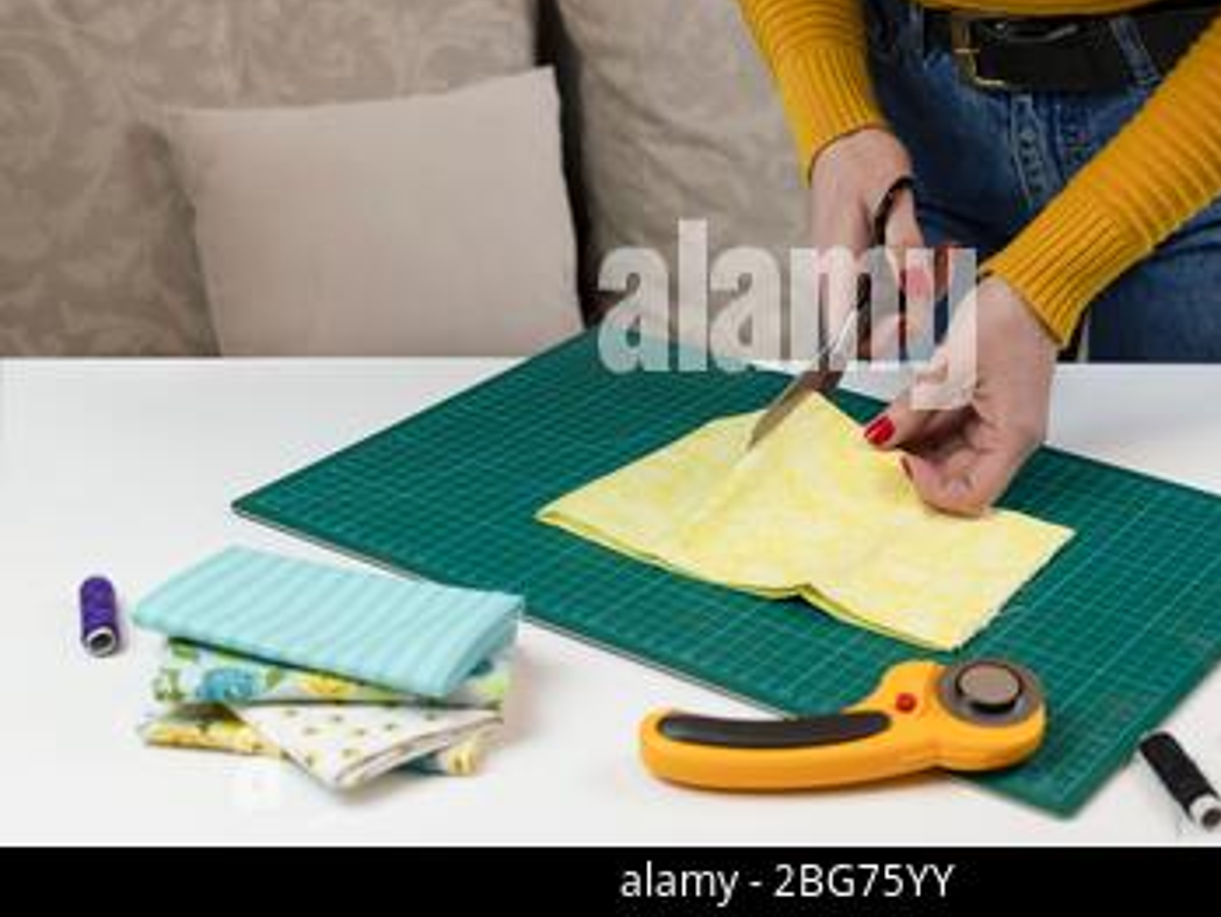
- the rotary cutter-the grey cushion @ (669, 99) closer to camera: the rotary cutter
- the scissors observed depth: 1.6 m
